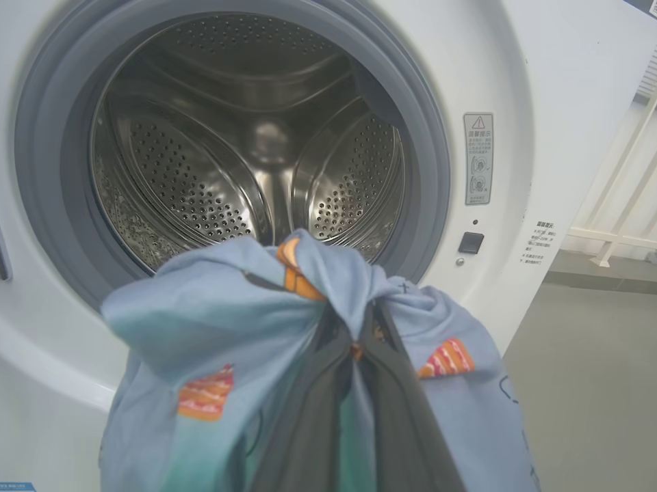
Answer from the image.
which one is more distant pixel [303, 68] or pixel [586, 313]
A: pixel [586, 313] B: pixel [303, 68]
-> A
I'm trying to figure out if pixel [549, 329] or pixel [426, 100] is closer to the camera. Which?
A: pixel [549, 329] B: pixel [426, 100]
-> B
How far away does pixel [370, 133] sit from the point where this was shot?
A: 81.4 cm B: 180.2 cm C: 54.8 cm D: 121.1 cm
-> C
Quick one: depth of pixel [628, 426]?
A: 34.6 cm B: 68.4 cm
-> B
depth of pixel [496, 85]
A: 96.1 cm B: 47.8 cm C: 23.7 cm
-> C
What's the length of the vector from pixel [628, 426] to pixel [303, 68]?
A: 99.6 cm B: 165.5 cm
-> A
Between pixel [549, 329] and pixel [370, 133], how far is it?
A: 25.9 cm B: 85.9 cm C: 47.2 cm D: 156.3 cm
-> B
